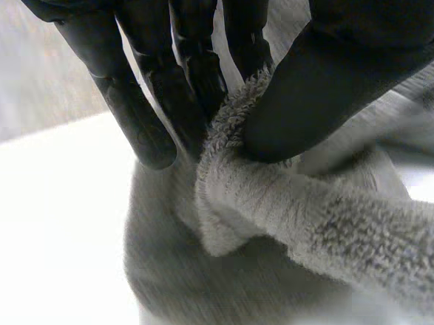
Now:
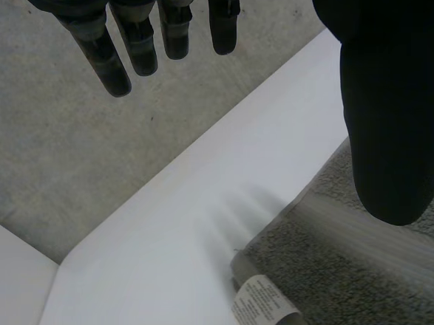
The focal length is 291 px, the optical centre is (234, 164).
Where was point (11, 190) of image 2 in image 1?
out of view
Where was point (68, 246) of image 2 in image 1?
out of view
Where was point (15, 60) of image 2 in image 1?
out of view
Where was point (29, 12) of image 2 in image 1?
out of view
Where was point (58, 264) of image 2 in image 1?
out of view
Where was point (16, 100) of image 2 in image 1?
out of view
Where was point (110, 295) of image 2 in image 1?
out of view
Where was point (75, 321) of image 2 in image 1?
out of view
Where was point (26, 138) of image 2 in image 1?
out of view
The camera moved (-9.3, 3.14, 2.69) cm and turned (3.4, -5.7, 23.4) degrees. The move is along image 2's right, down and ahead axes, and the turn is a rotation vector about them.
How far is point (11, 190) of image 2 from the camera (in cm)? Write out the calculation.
Same point in image 1: out of view, so can't triangulate
Depth ≈ 56.5 cm
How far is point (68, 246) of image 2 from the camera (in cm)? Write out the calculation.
Same point in image 1: out of view, so can't triangulate
Depth ≈ 62.7 cm
